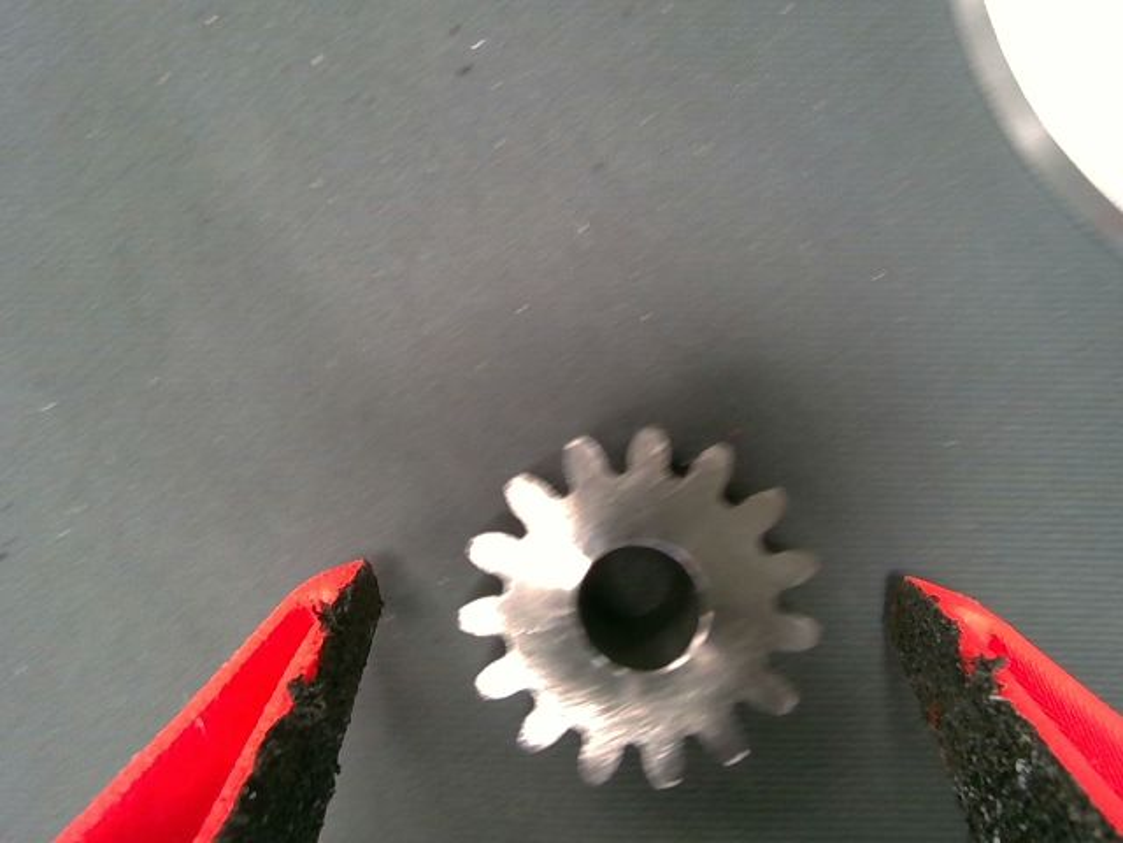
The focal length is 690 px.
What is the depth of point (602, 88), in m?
0.11
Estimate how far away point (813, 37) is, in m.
0.11
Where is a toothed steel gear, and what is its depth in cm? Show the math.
Position in the image: (641, 508)
Edge pixels: (495, 596), (813, 620)
Span in pixels = √((813 - 495)² + (620 - 596)²) = 319 px
True span ≈ 4.6 cm
Distance = focal length · true span / span in pixels = 690 · 4.6 / 319 = 9.9 cm
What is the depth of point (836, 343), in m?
0.10
